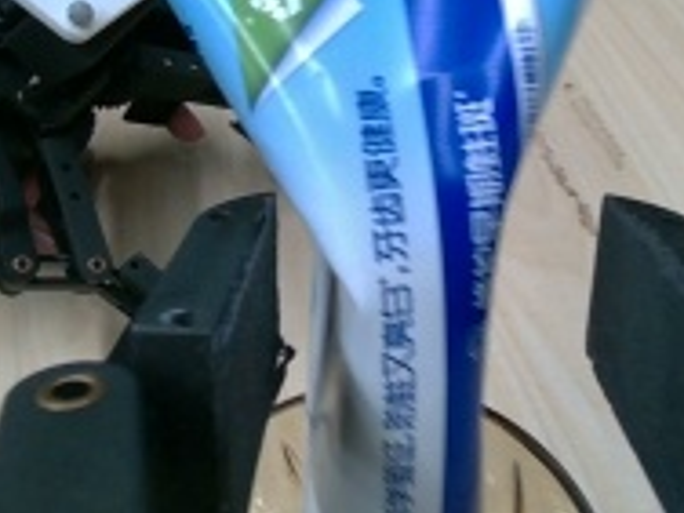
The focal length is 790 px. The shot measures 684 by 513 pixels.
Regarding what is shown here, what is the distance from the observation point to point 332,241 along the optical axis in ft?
0.290

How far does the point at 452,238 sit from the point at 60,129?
198 millimetres

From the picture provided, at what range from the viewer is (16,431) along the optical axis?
0.063m

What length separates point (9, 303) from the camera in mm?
311

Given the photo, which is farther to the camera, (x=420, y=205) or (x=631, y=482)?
(x=631, y=482)

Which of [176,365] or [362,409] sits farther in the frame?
[362,409]

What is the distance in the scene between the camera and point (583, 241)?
11.32 inches

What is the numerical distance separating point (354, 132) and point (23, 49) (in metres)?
0.188

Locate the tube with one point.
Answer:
[409,125]

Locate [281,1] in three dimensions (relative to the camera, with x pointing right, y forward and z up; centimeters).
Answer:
(-0.7, 8.5, 2.8)

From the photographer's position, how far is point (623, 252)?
9.4 centimetres

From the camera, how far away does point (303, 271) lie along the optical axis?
11.89 inches

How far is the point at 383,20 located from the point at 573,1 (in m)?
0.022

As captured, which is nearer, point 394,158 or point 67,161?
point 394,158

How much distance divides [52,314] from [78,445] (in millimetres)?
258

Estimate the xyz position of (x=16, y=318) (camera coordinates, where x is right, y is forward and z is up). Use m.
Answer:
(-0.124, 0.306, -0.023)

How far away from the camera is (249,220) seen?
9.6cm

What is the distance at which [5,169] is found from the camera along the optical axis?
0.242 meters
